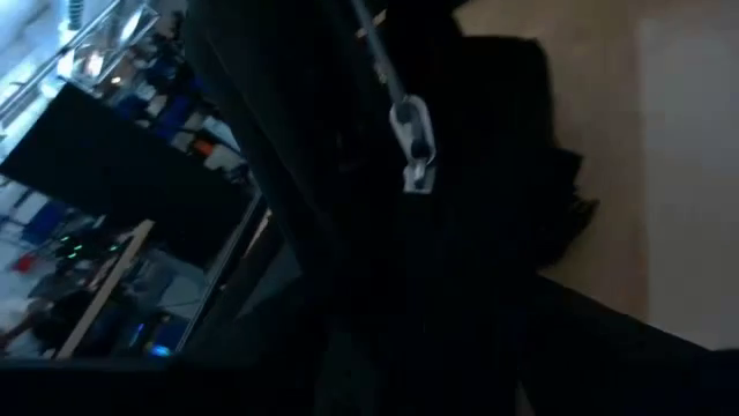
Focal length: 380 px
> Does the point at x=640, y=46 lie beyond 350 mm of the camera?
No.
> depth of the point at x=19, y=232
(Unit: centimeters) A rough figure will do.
257 cm.
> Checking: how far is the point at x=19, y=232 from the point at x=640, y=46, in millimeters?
3519 mm.
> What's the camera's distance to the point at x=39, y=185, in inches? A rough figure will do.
93 in.
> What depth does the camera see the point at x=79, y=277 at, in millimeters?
2267 mm.
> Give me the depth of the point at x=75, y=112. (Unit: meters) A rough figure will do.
2.55 m.
